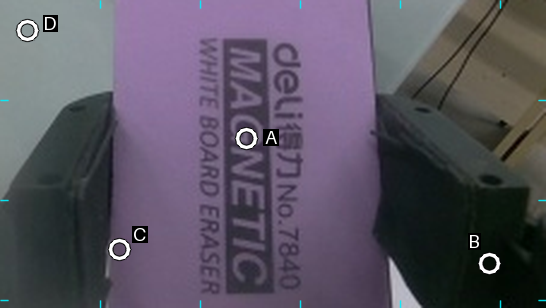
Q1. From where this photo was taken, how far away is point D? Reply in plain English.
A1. Point D has a depth from the camera of 21.9 cm.

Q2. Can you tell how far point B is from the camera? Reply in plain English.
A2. Measured from the camera, point B is 7.3 cm away.

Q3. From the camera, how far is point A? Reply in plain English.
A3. Measured from the camera, point A is 8.5 cm away.

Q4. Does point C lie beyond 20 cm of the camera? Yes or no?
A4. No

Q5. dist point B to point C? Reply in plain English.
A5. Point B and point C are 5.2 cm apart.

